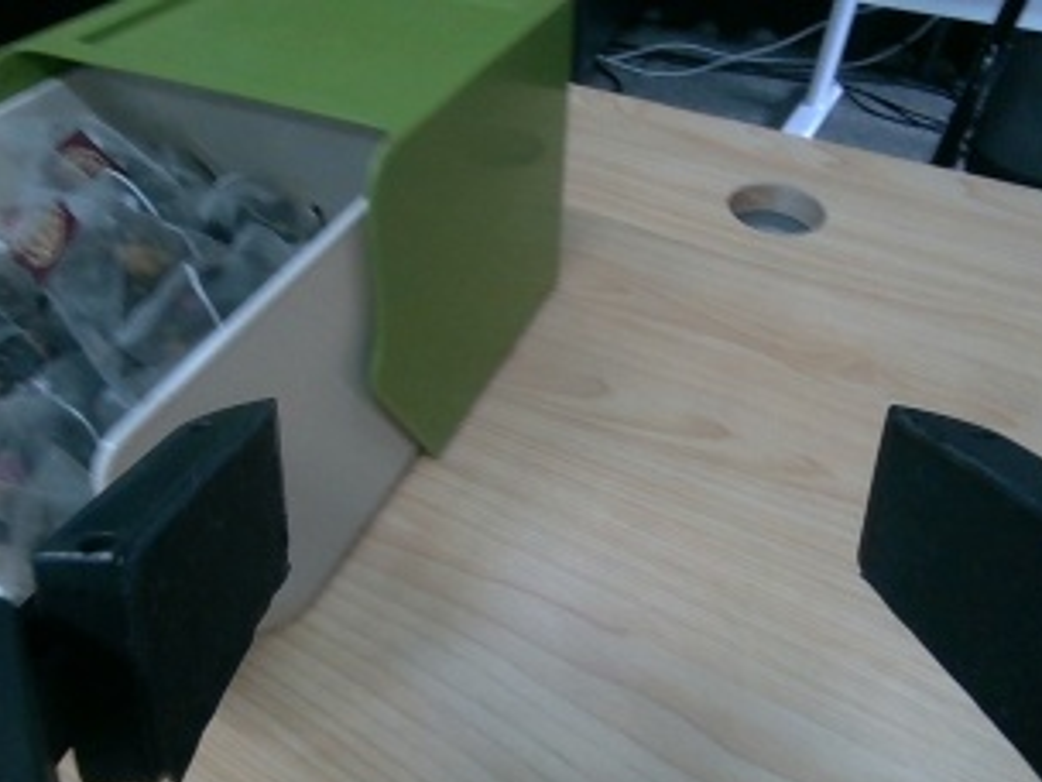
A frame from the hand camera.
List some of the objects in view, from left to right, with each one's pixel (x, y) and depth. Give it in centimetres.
clear plastic bag: [63, 156], 22.5 cm
clear plastic bag: [125, 286], 18.1 cm
clear plastic bag: [234, 204], 22.7 cm
clear plastic bag: [255, 255], 20.4 cm

